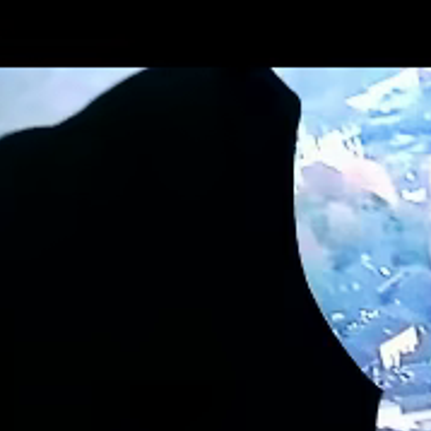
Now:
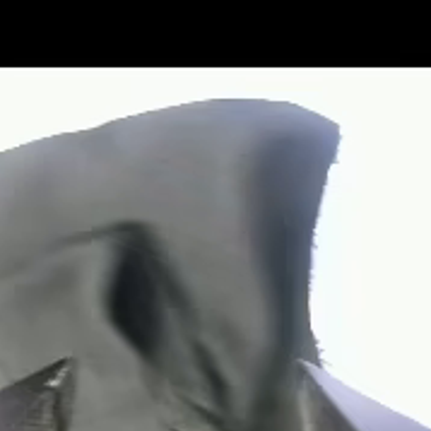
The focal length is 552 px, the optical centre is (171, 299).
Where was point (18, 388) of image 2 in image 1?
on the gripper
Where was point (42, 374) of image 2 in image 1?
on the gripper
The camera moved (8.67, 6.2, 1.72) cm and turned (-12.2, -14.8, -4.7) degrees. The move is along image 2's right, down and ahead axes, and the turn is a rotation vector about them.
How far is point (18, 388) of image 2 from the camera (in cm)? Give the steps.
Same point in image 1: it moves with the camera, so can't triangulate
Depth by eye ≈ 13.7 cm
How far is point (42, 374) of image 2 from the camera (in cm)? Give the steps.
Same point in image 1: it moves with the camera, so can't triangulate
Depth by eye ≈ 14.8 cm
